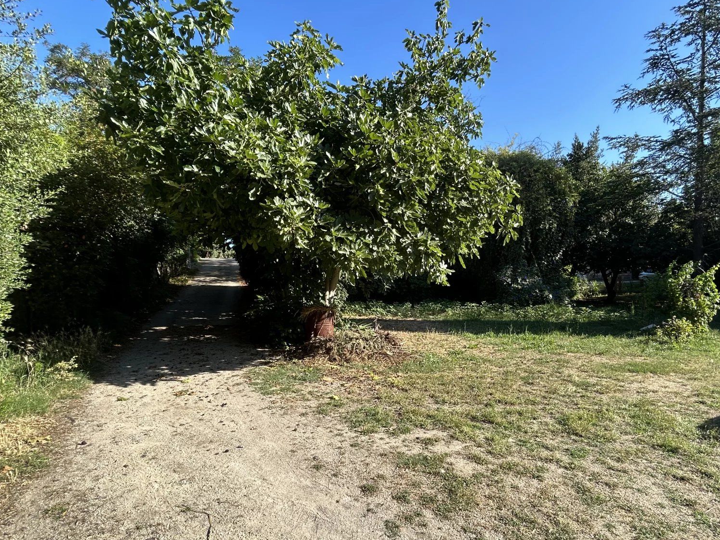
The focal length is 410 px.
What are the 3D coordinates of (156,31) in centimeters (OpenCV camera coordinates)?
(-226, -268, 510)

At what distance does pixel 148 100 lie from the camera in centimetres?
525

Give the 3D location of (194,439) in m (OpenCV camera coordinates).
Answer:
(-1.57, 1.63, 4.05)

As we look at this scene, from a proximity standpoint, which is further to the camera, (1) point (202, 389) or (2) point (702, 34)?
(2) point (702, 34)

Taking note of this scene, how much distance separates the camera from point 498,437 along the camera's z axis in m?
3.64

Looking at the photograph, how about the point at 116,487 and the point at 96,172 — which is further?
the point at 96,172

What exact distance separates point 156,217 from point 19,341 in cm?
546

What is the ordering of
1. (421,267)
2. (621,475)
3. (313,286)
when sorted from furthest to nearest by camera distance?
1. (313,286)
2. (421,267)
3. (621,475)

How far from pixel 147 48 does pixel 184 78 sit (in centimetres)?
53

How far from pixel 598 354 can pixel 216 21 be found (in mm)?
7669

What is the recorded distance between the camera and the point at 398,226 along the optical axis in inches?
245

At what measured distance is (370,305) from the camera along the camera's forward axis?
43.6 ft

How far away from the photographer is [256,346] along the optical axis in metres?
8.05

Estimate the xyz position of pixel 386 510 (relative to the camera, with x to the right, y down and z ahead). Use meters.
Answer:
(0.18, 1.62, 2.67)

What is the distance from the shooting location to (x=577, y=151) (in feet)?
55.5

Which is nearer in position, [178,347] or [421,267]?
[421,267]

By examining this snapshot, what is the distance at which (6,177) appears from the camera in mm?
4551

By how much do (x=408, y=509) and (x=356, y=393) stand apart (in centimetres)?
254

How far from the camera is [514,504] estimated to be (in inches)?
103

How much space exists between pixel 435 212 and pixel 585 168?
42.6 ft

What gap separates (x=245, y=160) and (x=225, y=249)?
3.28 metres

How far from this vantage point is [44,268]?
7.16m

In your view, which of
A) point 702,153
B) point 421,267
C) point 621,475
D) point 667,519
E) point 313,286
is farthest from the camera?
point 702,153
